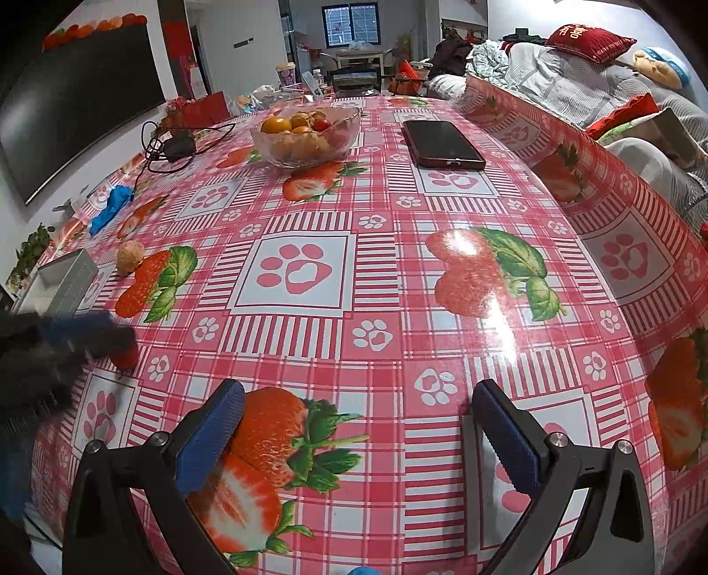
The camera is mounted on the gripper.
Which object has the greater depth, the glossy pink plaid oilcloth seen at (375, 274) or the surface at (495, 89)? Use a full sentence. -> Between the surface at (495, 89) and the glossy pink plaid oilcloth seen at (375, 274), the one that lies farther from the camera is the surface at (495, 89).
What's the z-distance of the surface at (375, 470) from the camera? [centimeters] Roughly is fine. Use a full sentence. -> The estimated depth of the surface at (375, 470) from the camera is 10 cm.
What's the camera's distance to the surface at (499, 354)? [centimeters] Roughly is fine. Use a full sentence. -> Measured from the camera, the surface at (499, 354) is 12 cm away.
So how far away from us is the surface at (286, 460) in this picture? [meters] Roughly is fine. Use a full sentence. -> In this image, the depth of the surface at (286, 460) is roughly 0.10 m.
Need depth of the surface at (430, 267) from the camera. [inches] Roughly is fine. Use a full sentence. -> The distance between the lens and the surface at (430, 267) is 6 in.
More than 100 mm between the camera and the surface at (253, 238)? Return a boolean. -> True
